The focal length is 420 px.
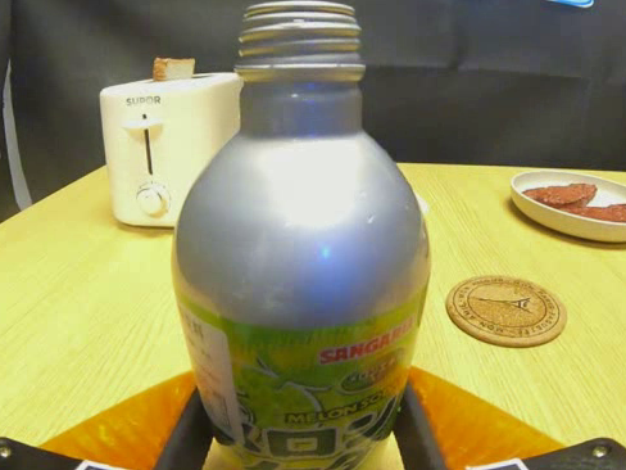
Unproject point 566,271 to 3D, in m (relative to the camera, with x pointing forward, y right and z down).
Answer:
(0.319, 0.221, 0.040)

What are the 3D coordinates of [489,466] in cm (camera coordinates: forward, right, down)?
(7.4, 3.9, 6.0)

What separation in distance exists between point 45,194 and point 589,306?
3.120ft

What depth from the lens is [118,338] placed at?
25.7 cm

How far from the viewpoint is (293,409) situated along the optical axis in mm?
95

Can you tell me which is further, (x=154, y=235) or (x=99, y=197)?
(x=99, y=197)

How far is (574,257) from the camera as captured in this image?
341 mm

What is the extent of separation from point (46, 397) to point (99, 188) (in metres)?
0.402

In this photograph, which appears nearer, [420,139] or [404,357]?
[404,357]

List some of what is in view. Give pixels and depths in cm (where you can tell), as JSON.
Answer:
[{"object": "plate", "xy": [585, 206]}, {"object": "white toaster", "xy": [166, 145], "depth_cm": 36.3}, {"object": "light wooden table", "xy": [12, 331], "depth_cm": 25.7}, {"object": "cork coaster", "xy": [506, 310], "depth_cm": 27.2}]

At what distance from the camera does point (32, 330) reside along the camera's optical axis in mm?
260

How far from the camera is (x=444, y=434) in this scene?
0.099 meters

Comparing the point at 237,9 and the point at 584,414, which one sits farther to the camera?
the point at 237,9

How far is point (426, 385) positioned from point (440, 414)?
0.75 inches

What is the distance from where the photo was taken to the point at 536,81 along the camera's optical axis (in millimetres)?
651

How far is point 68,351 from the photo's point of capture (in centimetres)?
24.3

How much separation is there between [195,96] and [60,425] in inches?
12.59

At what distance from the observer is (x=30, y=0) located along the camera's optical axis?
22.44 inches
